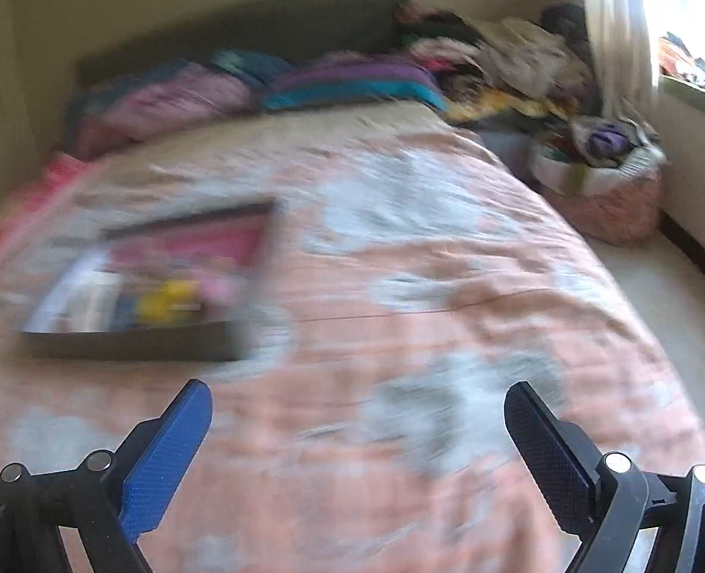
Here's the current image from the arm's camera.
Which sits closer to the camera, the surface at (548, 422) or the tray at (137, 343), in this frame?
The nearer one is the surface at (548, 422).
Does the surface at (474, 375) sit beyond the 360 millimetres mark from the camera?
no
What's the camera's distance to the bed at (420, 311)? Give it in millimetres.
297 millimetres from the camera.
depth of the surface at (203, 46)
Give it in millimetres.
Maybe 1647 millimetres.
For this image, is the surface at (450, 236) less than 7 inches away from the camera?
no
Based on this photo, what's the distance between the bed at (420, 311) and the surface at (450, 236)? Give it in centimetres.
About 12.6 centimetres apart.
